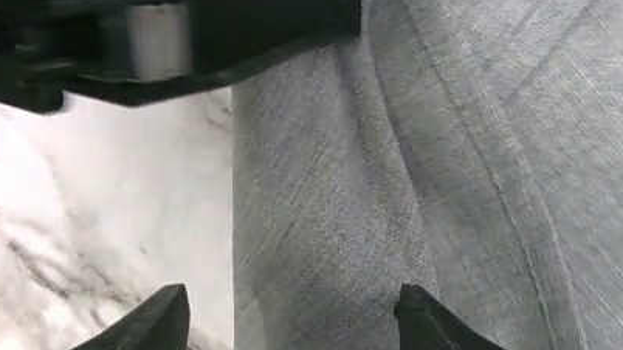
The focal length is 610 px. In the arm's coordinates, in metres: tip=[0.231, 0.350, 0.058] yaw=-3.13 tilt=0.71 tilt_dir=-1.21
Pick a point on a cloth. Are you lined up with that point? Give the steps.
Cloth: pixel (555, 138)
Where the gripper would land if it went straight down: (313, 278)
Offset right in the image ≈ 0.061 m
Offset up in the image ≈ 0.036 m
Image right, in the arm's axes = (cos(yaw), sin(yaw)) = (cos(-3.13), sin(-3.13)) = (-1.000, -0.012)
Image up, in the arm's axes = (-sin(yaw), cos(yaw)) = (0.012, -1.000)
Move = offset right × image right + offset up × image up = 0.061 × (-1.000, -0.012) + 0.036 × (0.012, -1.000) = (-0.061, -0.037) m
Goal = tip + move = (0.231, 0.350) + (-0.061, -0.037) = (0.170, 0.313) m
Distance to move = √((-0.061)² + (-0.037)²) = 0.071 m
Lined up (within 0.02 m)? 0.071 ≥ 0.02, so no
